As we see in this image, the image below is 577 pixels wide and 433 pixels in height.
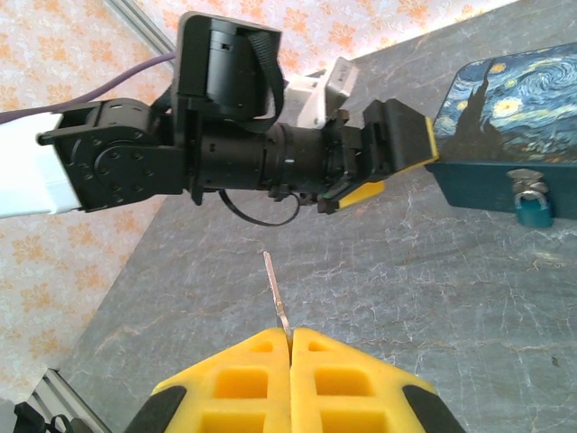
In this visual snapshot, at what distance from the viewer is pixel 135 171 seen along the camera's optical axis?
23.3 centimetres

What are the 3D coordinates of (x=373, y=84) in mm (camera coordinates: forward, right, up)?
(572, 133, 211)

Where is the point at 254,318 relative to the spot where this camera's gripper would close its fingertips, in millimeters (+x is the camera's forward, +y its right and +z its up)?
(342, -47, -95)

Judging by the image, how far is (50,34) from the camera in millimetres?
699

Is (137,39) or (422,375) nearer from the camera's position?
(422,375)

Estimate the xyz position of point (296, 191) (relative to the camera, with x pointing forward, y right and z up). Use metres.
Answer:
(0.300, 0.003, 0.019)

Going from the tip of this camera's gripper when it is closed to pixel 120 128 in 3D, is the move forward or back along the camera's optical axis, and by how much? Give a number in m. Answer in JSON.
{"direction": "forward", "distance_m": 0.127}

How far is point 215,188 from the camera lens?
0.275 m

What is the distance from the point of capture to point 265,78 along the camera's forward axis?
0.791ft

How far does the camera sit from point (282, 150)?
274mm

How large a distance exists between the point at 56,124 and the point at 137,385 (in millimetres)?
413

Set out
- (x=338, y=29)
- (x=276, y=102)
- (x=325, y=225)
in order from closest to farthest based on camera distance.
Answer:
(x=276, y=102)
(x=325, y=225)
(x=338, y=29)

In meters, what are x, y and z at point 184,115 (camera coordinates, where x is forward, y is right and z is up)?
(0.237, -0.073, 0.066)

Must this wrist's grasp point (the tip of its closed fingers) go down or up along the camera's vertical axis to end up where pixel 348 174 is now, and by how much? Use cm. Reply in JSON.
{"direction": "up", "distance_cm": 6.5}

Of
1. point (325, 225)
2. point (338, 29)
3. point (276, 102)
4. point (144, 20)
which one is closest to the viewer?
point (276, 102)

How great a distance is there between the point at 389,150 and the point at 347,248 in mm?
167

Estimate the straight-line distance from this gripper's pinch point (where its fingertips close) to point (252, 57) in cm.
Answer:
19.5

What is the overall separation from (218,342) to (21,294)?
46.6cm

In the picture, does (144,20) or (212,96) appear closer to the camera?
(212,96)

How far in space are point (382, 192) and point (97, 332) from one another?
582 mm

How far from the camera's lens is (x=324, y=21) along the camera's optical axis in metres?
0.655

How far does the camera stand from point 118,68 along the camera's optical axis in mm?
794

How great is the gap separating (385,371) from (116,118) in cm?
22.9

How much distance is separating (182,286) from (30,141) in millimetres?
394

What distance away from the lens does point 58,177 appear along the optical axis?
0.223 metres

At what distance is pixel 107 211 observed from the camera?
2.540 ft
